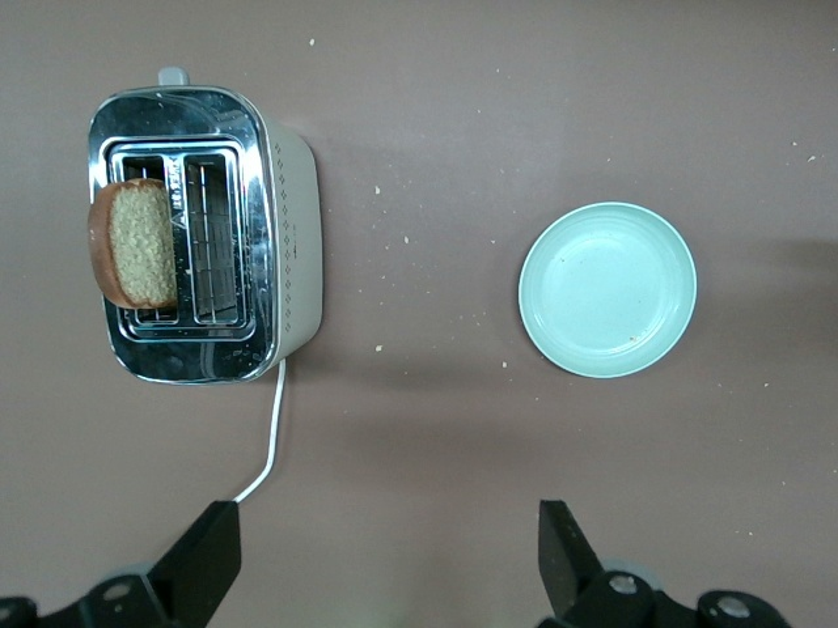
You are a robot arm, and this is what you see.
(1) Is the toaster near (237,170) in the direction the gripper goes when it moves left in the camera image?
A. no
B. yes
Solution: B
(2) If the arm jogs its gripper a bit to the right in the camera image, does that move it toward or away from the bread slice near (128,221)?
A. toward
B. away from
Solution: B
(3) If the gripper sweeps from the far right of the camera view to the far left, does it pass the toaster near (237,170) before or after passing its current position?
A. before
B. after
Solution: B
